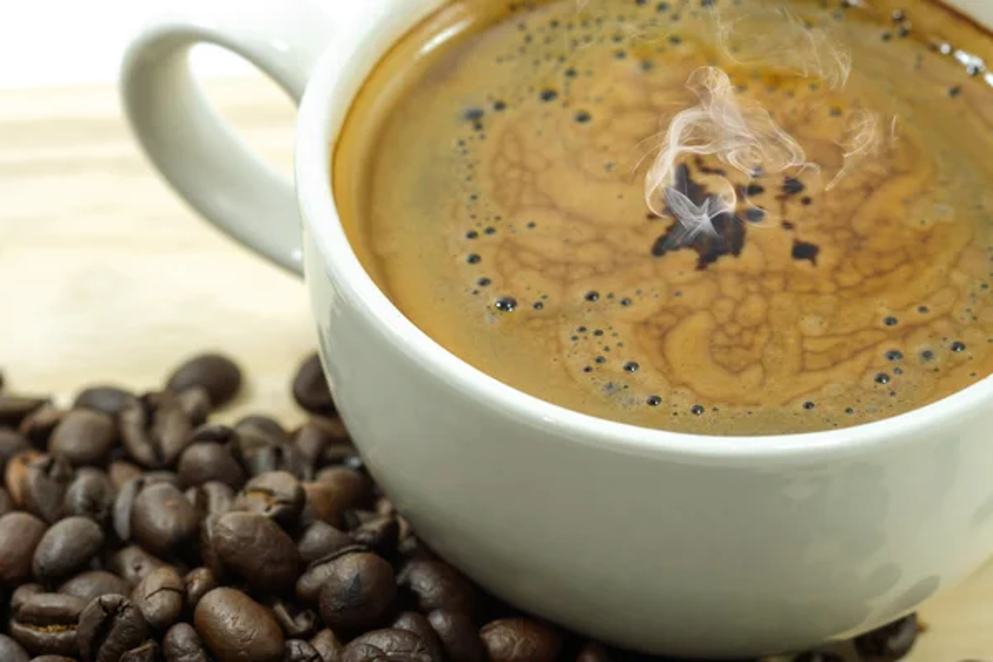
distance from the roasted coffee bean seen at x=257, y=550 to the spot at x=606, y=224?
(A) 54 centimeters
(B) 12 centimeters
(C) 6 centimeters
(D) 25 centimeters
C
Is the gap between the camera and the spot at x=378, y=383 smaller than 10 centimeters?
(A) No
(B) Yes
A
How much distance separates the camera from the roasted coffee bean seen at x=257, y=550?
(A) 43 centimeters
(B) 63 centimeters
(C) 94 centimeters
(D) 29 centimeters
D
distance from camera to the spot at x=606, y=224?
(A) 28 centimeters
(B) 51 centimeters
A
Taking depth into account, what's the distance between the spot at x=257, y=25 and the spot at x=378, y=383?
(A) 5 centimeters
(B) 2 centimeters
(C) 1 centimeter
A
What's the range from the camera to the spot at x=613, y=321?
(A) 13 centimeters
(B) 55 centimeters
(C) 27 centimeters
C
At what distance from the camera does the spot at x=257, y=25 appear?
(A) 15 centimeters
(B) 28 centimeters
(C) 8 centimeters
(D) 55 centimeters
B
